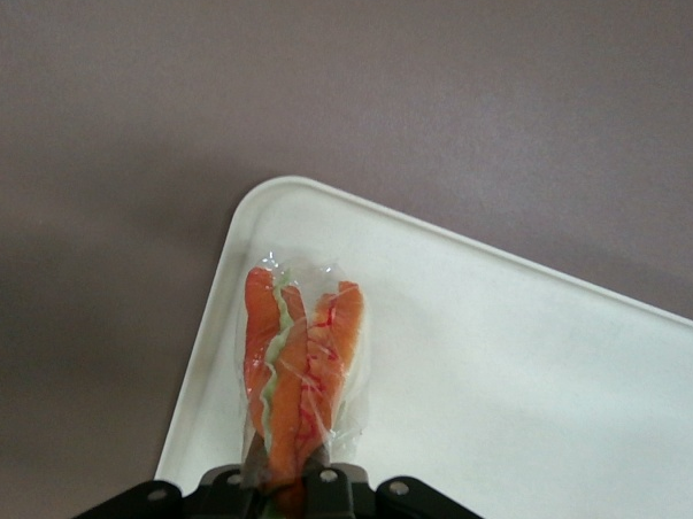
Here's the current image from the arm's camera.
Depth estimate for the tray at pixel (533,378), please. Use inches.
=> The camera is 10.2 inches from the tray at pixel (533,378).
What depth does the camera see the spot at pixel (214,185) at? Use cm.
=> It's about 24.7 centimeters away.
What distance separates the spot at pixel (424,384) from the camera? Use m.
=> It's about 0.261 meters away.
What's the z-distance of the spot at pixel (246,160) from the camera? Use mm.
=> Estimated at 244 millimeters.
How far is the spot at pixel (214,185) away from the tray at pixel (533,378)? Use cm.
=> The distance is about 21.4 centimeters.
